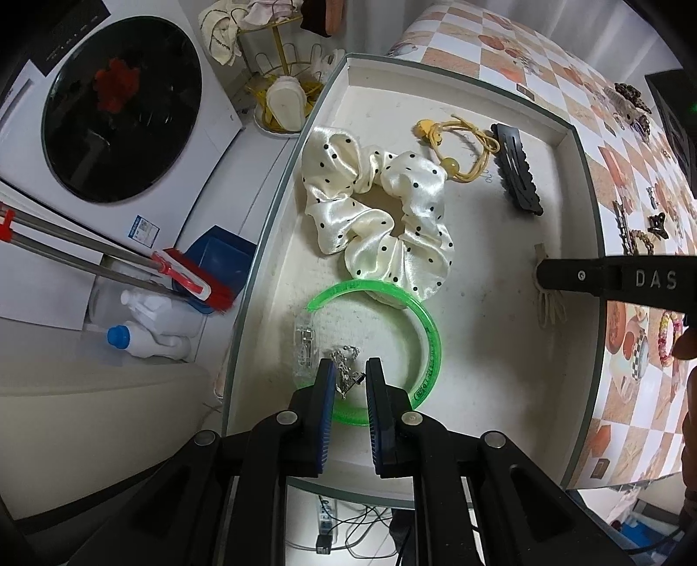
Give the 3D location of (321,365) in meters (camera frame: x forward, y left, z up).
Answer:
(0.113, 0.013, -0.030)

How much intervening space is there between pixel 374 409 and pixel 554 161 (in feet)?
0.827

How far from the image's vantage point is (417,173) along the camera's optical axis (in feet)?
0.396

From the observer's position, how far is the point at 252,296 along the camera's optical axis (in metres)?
0.127

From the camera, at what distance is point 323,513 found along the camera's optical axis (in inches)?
23.37

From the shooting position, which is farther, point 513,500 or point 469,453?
point 469,453

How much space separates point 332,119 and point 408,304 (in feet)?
0.498

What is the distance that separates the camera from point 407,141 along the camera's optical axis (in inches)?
6.64

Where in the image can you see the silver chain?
(343, 365)

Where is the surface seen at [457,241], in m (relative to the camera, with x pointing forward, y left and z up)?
(0.154, -0.065, 0.034)

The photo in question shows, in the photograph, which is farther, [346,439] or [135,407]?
[135,407]

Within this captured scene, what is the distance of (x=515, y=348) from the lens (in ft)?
0.473

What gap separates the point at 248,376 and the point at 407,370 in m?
0.089

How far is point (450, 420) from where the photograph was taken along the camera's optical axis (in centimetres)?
13.9

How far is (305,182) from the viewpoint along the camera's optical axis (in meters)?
0.134

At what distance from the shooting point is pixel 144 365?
0.518m

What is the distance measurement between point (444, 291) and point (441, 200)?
0.172 feet

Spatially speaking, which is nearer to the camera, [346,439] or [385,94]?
[346,439]
